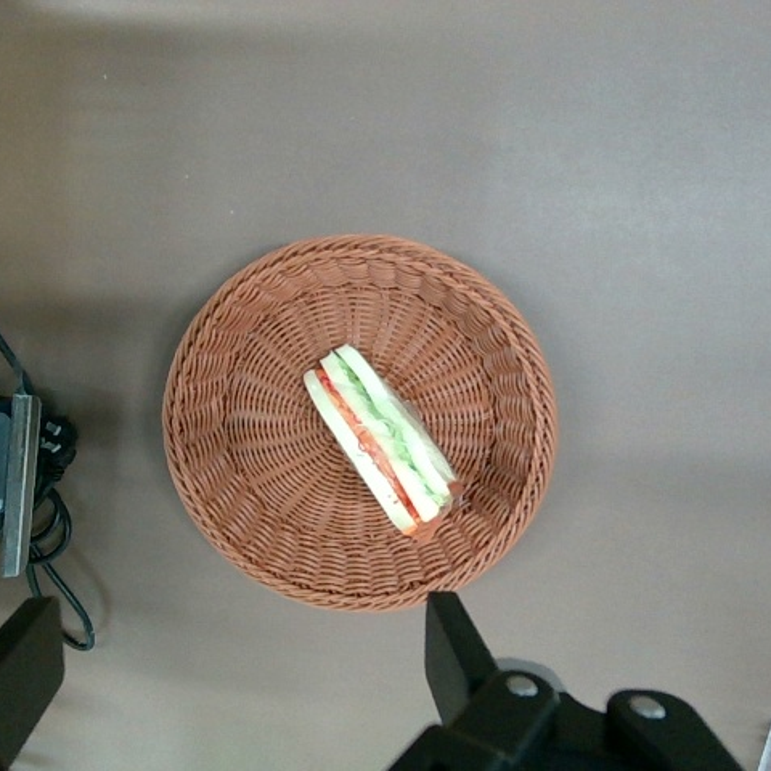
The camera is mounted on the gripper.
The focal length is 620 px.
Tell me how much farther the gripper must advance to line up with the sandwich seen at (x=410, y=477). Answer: Around 23.4 cm forward.
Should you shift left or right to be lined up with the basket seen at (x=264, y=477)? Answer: Confirmed: left.
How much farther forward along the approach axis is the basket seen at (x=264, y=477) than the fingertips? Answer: The basket seen at (x=264, y=477) is 35.1 cm ahead.
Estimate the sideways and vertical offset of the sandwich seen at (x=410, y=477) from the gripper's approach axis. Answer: Go 6.7 cm right and 4.1 cm down.
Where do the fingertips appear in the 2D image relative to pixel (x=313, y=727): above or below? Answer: The fingertips appear above pixel (x=313, y=727) in the 2D image.
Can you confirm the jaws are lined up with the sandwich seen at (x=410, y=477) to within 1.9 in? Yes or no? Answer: no
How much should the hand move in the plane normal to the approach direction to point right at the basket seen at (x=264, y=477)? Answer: You'd move 3.9 cm left and 7.7 cm down.
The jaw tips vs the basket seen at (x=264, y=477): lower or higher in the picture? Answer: In the picture, the jaw tips appear lower than the basket seen at (x=264, y=477).
